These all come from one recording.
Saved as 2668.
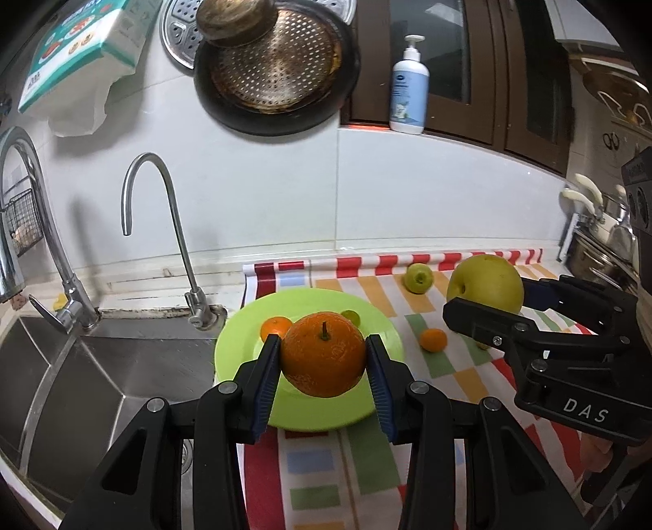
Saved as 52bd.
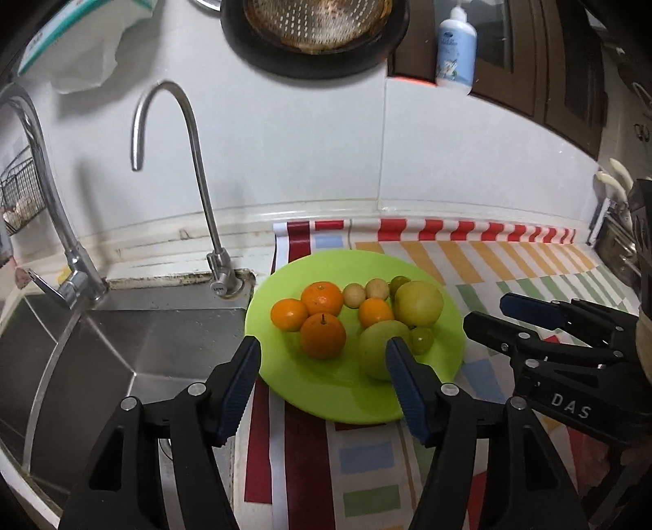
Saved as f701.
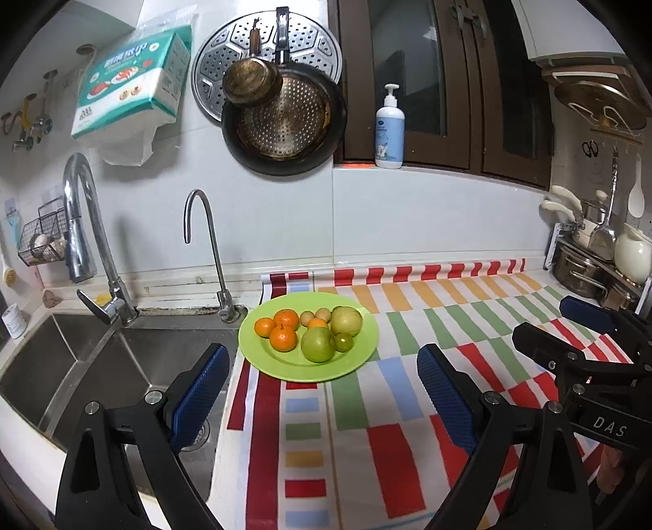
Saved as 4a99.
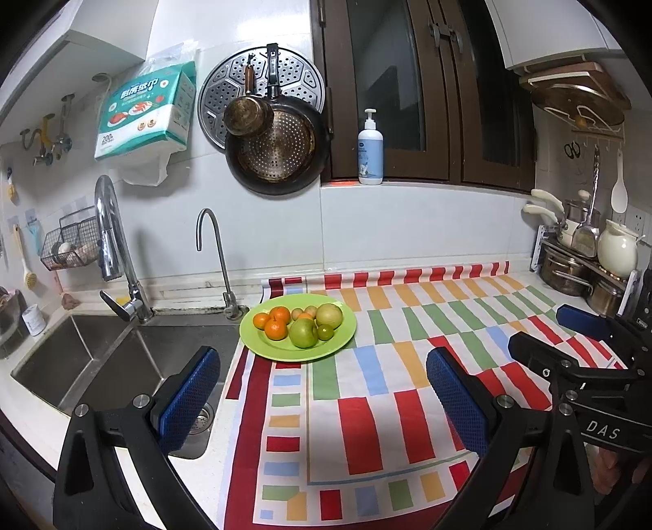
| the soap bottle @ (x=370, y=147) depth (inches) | 20.0 |
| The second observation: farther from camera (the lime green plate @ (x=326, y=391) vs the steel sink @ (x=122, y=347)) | steel sink |
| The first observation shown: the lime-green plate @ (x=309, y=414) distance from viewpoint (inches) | 8.2 |
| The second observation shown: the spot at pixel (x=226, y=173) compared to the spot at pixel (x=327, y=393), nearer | spot at pixel (x=327, y=393) |
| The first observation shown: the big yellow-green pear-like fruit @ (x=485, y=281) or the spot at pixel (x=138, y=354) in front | big yellow-green pear-like fruit @ (x=485, y=281) |
